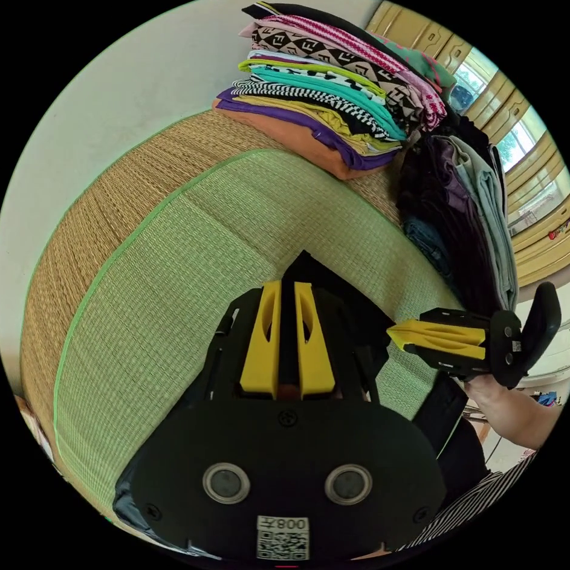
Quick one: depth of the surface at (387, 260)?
About 21.8 centimeters.

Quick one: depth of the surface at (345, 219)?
About 22.8 centimeters.

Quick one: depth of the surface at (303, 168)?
About 25.1 centimeters.

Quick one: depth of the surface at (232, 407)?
About 4.9 centimeters.

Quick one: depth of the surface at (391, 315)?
About 19.2 centimeters.

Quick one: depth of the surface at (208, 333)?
About 14.9 centimeters.

